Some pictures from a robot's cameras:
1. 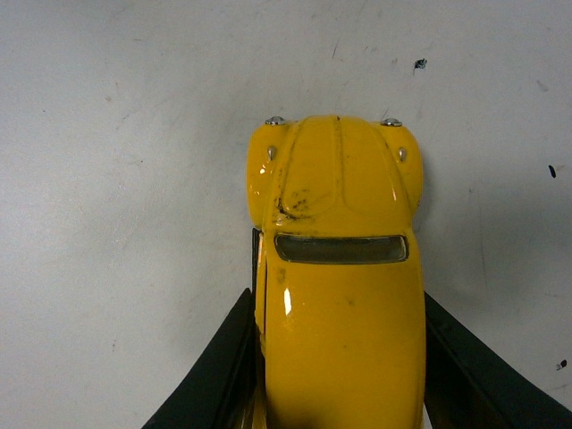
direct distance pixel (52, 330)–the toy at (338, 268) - 8.9 cm
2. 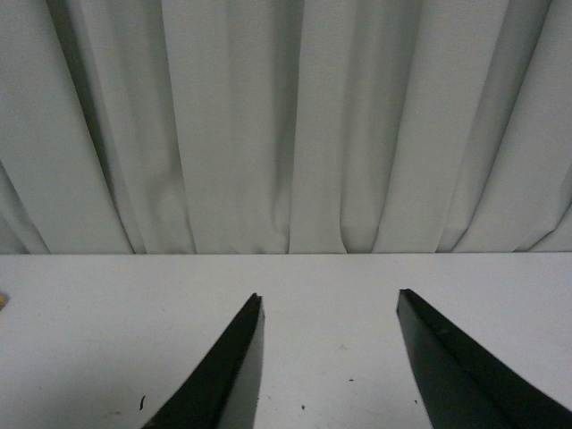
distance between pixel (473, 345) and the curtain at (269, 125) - 37.0 cm
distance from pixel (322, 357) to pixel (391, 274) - 17.2 cm
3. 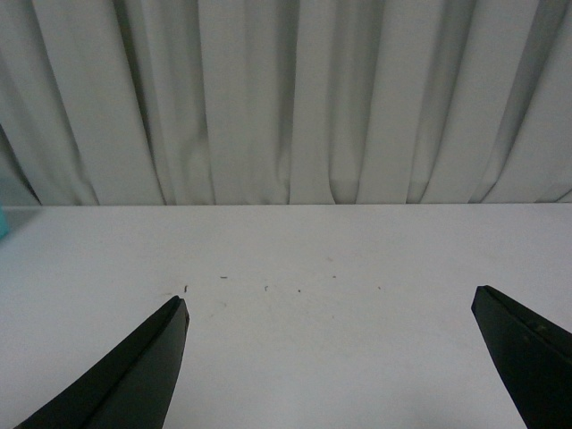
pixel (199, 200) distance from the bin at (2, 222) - 32.1 cm
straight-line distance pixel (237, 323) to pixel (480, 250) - 40.0 cm
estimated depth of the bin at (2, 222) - 58.7 cm
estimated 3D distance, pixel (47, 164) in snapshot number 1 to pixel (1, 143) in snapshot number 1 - 1.5 cm
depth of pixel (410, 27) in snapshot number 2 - 36.3 cm
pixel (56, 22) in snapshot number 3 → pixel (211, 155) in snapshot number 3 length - 26.9 cm
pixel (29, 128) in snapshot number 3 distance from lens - 57.2 cm
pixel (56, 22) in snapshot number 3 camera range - 47.6 cm
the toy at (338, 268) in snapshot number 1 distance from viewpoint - 7.6 cm
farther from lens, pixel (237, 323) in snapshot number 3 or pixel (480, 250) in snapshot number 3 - pixel (480, 250) in snapshot number 3
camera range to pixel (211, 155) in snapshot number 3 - 58.7 cm
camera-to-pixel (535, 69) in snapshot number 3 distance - 53.1 cm
